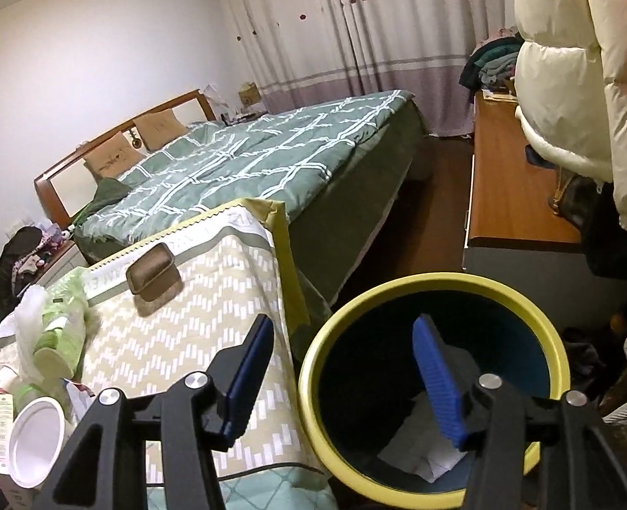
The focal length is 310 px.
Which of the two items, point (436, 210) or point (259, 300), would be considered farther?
point (436, 210)

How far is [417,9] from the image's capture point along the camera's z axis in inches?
76.12

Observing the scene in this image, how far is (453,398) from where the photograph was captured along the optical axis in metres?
0.069

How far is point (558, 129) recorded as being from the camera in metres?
0.218

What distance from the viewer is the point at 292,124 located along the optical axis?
171.6 centimetres

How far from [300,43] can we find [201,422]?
3.359 metres

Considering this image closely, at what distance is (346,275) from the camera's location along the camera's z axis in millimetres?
1062

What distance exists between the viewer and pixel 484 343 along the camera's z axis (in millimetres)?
296

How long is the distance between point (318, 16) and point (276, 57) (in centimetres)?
67.4

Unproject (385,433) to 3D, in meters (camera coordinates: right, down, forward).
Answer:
(0.102, 0.269, 0.398)

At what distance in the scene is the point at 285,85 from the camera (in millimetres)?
2974

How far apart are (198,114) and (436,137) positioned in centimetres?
237.3

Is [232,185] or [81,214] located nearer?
[232,185]

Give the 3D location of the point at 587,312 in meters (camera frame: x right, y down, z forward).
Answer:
(0.589, 0.135, 0.463)

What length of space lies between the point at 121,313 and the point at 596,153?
0.562 m

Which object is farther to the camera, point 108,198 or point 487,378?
point 108,198

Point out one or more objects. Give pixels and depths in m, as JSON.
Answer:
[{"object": "yellow-rimmed trash bin", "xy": [379, 368], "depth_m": 0.345}, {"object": "bed", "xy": [255, 157], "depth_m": 1.380}, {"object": "brown wallet-like case", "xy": [152, 275], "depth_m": 0.347}, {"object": "wooden cabinet", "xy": [509, 199], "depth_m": 0.590}]

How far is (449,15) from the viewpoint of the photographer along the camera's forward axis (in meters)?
1.840
